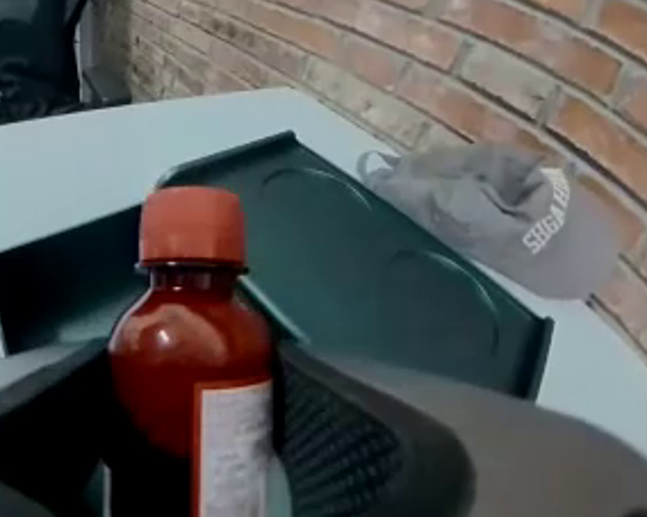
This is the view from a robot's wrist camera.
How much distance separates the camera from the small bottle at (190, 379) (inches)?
3.2 in
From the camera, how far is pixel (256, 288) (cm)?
18.6 cm
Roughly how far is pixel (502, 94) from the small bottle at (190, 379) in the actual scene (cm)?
45.8 cm
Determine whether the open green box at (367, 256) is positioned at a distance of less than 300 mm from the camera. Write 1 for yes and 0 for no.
1
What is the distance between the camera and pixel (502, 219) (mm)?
310 mm
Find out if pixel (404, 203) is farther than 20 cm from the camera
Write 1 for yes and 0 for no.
1
